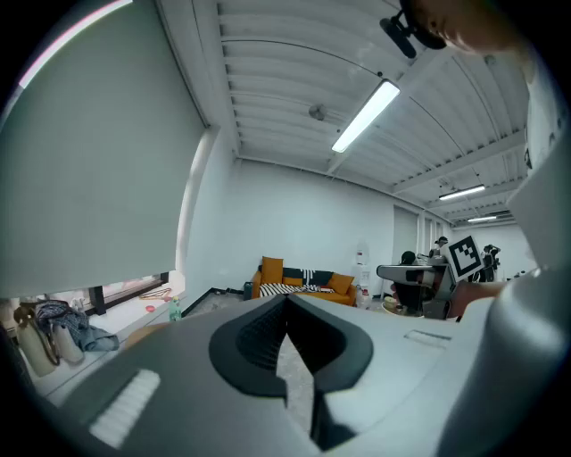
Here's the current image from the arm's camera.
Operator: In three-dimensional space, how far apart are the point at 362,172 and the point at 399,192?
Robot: 1.18 metres.
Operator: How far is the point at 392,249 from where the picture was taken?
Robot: 3.03 metres.
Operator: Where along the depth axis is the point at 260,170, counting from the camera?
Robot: 2.72 metres.
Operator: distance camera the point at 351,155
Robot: 2.29 metres.
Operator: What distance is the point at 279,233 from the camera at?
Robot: 2.65 metres.
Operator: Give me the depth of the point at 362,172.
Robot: 2.76 metres.
